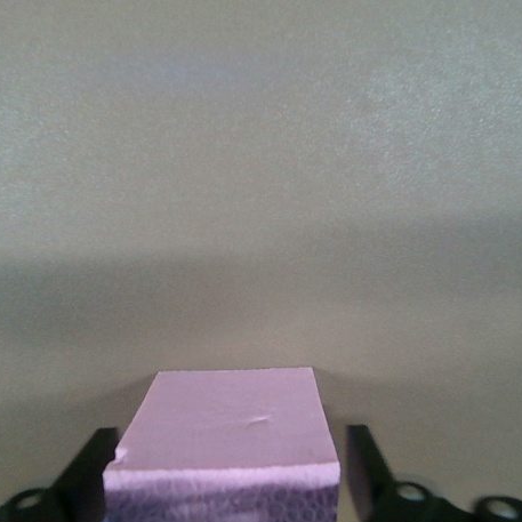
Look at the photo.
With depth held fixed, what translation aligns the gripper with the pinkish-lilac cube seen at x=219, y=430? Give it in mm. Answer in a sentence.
You'd go 2 millimeters to the left and 20 millimeters up.
